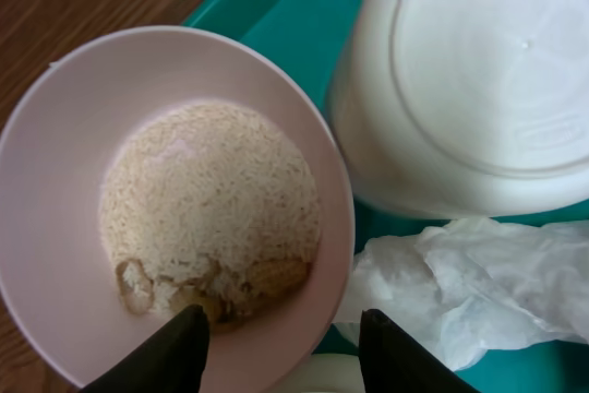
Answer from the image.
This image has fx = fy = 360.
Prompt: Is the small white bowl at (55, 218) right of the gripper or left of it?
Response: I'm going with left.

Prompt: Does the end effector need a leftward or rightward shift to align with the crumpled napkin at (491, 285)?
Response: The answer is right.

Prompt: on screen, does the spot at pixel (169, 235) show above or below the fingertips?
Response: The spot at pixel (169, 235) appears above the fingertips in the photo.

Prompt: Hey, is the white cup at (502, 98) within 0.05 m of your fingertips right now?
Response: No

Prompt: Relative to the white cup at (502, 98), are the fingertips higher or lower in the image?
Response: The fingertips are lower in the image.

